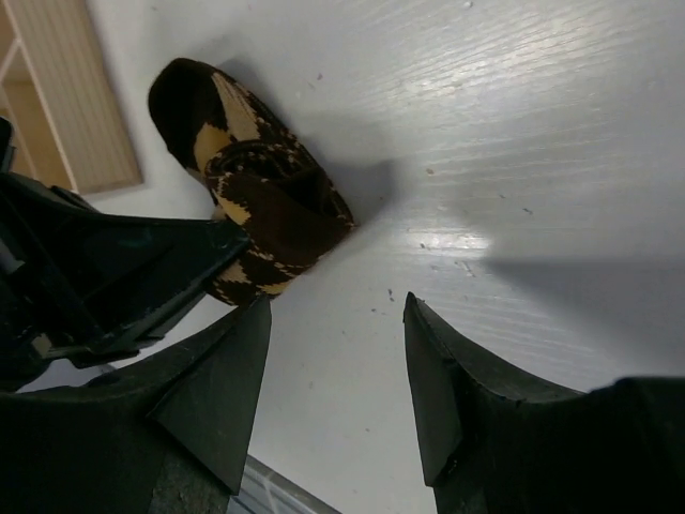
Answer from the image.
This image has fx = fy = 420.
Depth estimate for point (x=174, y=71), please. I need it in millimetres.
about 211 millimetres
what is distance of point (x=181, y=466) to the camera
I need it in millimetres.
about 74 millimetres
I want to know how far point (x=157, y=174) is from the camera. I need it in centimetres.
about 32.7 centimetres
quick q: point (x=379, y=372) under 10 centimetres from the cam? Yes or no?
no
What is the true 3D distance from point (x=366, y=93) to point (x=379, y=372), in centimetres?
about 13.8 centimetres
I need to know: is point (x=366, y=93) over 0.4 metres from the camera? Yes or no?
no
